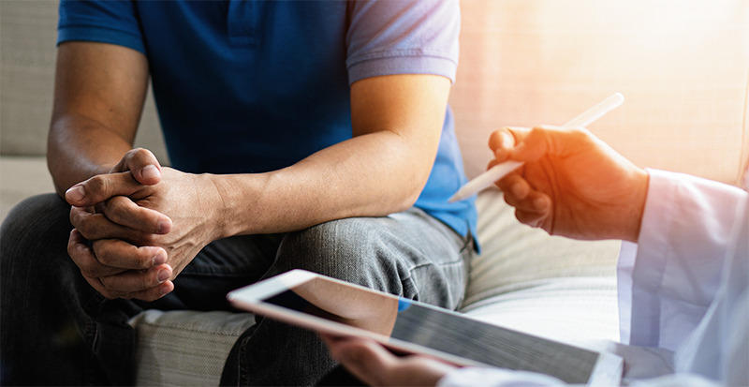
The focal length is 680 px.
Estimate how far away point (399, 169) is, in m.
0.61
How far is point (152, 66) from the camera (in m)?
0.77
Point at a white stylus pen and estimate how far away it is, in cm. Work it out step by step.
Pixel: (513, 166)
Endpoints: (449, 201), (624, 96)
Apparent size = √((624 - 449)² + (201 - 96)²) = 204 px
Physical size ≈ 16.0 cm
Depth = focal length × physical size / apparent size = 680 × 16.0 / 204 = 53.3 cm
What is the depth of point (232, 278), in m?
0.66
